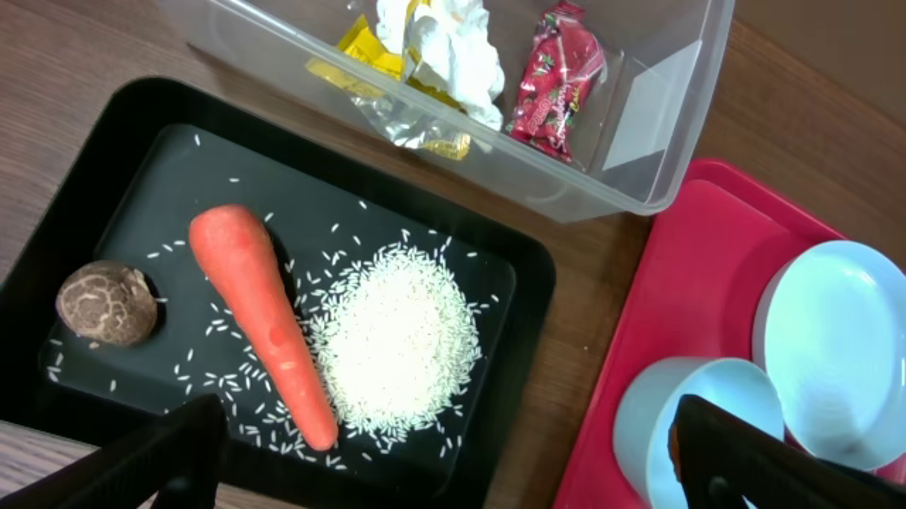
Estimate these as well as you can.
Prompt: How big a vertical shift, in the gripper's own frame, aims the gripper at the red wrapper?
Response: Just 2.3 in up.

Prompt: The carrot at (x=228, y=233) sits on which side of the fingers, left or right?
Response: My answer: left.

Prompt: Left/right offset of the red wrapper with respect to the end effector?
Response: Close to 3.1 in right.

Prompt: The bowl at (x=728, y=381): left or right of the hand?
Response: Right, that's it.

Prompt: After going 3 in forward, am I still short of the bowl at (x=728, y=381)? Return a boolean.
Response: True

Prompt: What's the approach distance from the fingertips to the carrot?
Response: 6.0 in or so.

